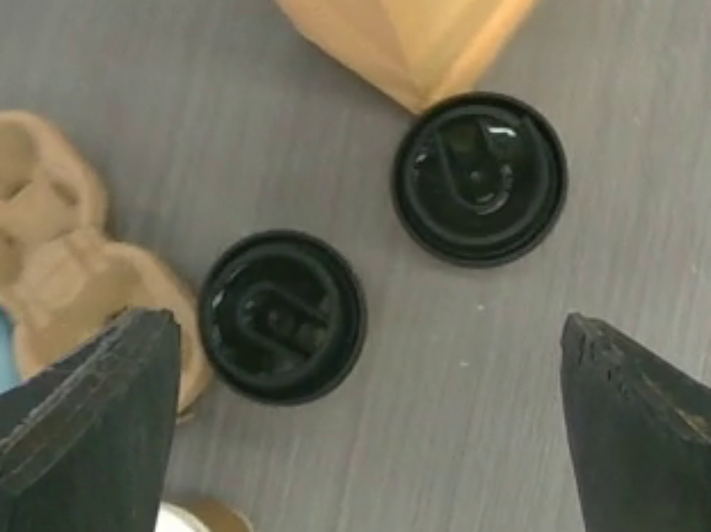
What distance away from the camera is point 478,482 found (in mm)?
525

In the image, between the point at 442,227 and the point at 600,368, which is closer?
the point at 600,368

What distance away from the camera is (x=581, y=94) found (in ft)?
1.746

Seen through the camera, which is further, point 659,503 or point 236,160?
point 236,160

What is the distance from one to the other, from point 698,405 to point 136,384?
0.072 m

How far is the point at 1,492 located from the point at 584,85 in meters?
0.499

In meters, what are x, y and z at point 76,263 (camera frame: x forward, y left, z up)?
(0.523, 0.160, 0.002)

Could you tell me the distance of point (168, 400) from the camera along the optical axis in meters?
0.144

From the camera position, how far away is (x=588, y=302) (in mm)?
521

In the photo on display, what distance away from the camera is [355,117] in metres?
0.558

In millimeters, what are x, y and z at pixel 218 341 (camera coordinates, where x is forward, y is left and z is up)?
(455, 68, -37)

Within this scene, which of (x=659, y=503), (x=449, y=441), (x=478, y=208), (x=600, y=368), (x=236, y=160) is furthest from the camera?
(x=236, y=160)

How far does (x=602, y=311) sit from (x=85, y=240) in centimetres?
30.3

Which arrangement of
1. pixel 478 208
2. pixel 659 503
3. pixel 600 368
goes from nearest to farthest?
pixel 659 503, pixel 600 368, pixel 478 208

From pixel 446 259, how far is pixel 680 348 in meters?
0.161

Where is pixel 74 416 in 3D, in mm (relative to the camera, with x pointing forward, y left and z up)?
(101, 31, -17)

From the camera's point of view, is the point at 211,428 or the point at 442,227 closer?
the point at 442,227

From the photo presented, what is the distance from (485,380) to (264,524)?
0.520 feet

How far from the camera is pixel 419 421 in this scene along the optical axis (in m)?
0.535

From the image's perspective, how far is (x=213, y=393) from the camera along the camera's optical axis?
22.04 inches

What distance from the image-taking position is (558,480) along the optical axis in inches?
20.33

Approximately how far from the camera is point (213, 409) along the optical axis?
1.834 ft

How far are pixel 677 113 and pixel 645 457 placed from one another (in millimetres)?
460
